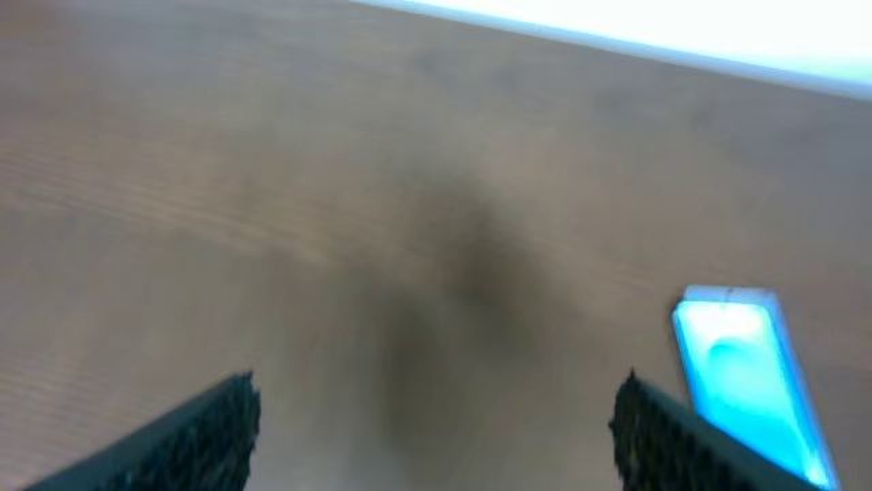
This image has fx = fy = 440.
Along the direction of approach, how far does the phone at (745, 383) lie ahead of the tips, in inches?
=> Approx. 6.0 in.
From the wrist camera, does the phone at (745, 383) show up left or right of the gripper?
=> Right.
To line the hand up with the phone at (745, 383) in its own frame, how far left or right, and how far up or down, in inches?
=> Right: 8.1 in, down: 5.5 in.
